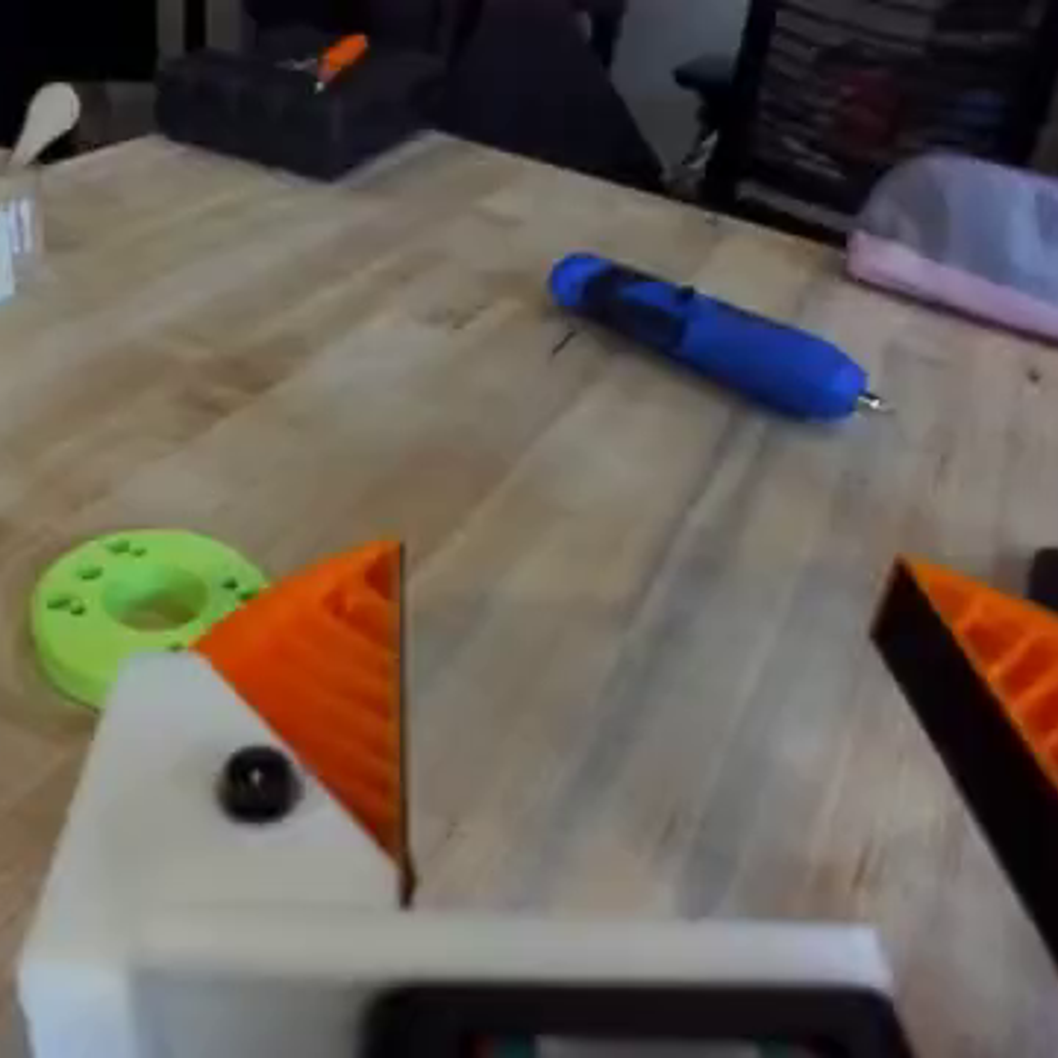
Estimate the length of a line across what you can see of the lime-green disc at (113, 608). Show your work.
Actual span: about 8.3 cm
Opposite edges: (38, 658), (215, 542)
Apparent span = sqrt((215 - 38)^2 + (658 - 542)^2) = 212 px
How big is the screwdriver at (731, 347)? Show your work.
Actual span: about 22.7 cm
Opposite edges: (550, 275), (886, 409)
Apparent span = sqrt((886 - 550)^2 + (409 - 275)^2) = 362 px
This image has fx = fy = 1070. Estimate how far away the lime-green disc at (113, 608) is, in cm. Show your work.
Depth = focal length * actual span / apparent span = 1070 * 8.3 / 212 = 41.9 cm
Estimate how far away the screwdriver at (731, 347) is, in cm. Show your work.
Depth = focal length * actual span / apparent span = 1070 * 22.7 / 362 = 67.1 cm
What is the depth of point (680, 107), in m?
2.989
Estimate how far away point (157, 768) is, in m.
0.115
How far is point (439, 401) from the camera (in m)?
0.601
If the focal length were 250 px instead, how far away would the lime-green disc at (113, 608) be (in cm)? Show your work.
Depth = focal length * actual span / apparent span = 250 * 8.3 / 212 = 9.8 cm
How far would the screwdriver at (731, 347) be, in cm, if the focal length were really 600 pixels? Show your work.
Depth = focal length * actual span / apparent span = 600 * 22.7 / 362 = 37.6 cm
